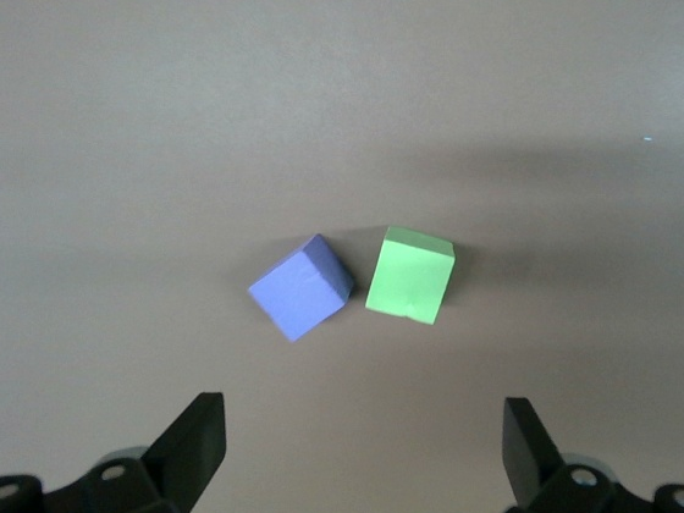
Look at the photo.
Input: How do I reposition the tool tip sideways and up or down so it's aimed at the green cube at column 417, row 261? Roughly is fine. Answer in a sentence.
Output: You'd go 1 in to the right and 1 in up.
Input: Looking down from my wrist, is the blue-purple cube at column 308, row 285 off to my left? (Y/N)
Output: Y
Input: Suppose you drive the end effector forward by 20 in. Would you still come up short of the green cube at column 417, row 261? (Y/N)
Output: N
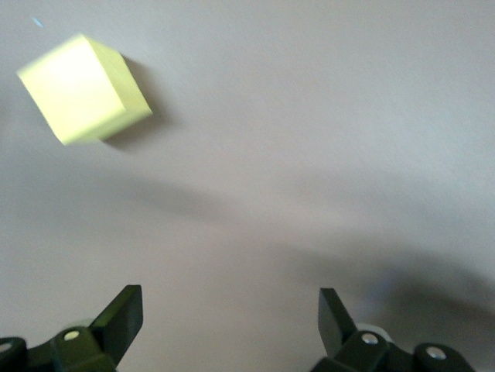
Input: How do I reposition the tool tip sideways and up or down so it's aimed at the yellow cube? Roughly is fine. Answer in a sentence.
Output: You'd go 5 in to the left and 5 in up.
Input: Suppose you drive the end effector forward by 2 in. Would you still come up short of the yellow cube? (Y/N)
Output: Y
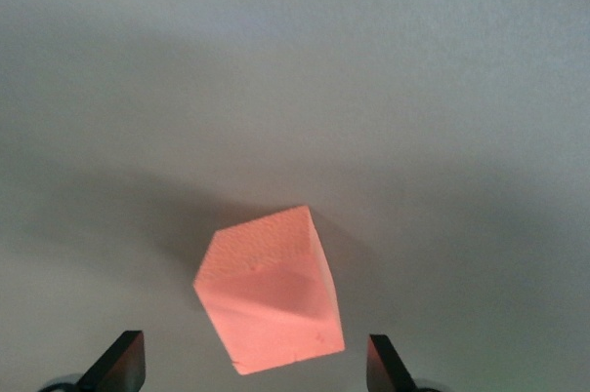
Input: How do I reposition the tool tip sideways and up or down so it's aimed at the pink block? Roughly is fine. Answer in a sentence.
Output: You'd go 0 in to the right and 1 in up.
